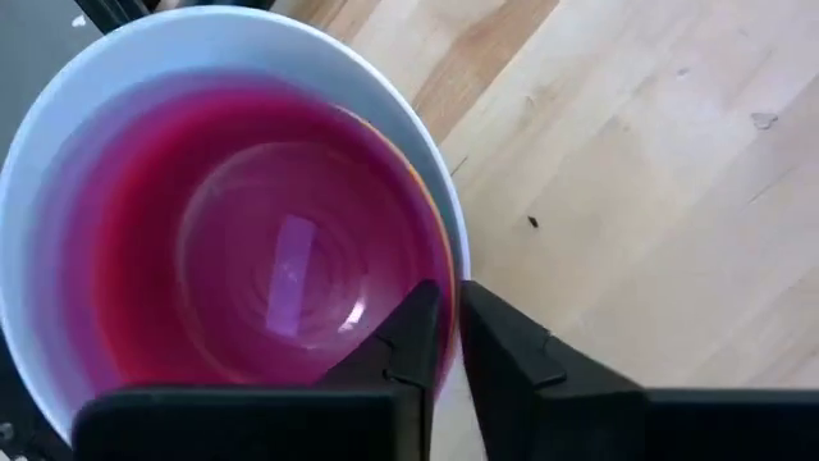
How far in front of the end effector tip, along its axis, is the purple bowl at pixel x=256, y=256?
Counting only the direction the gripper points, the purple bowl at pixel x=256, y=256 is ahead of the jaw tips by 4.6 centimeters.
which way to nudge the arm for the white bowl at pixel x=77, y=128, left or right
Horizontally, the white bowl at pixel x=77, y=128 is offset from the gripper to the left.
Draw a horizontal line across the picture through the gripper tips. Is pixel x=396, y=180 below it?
No.
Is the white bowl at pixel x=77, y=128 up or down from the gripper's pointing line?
In the tool frame, the vertical direction toward the white bowl at pixel x=77, y=128 is up.
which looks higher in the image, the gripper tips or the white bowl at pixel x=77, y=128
In the image, the white bowl at pixel x=77, y=128 appears higher than the gripper tips.
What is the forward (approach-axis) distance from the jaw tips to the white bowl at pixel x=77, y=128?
The axial distance from the jaws to the white bowl at pixel x=77, y=128 is 2.4 centimeters.
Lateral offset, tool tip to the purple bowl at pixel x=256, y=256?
In the left-right direction, the purple bowl at pixel x=256, y=256 is displaced from the claw by 6.9 centimeters left.
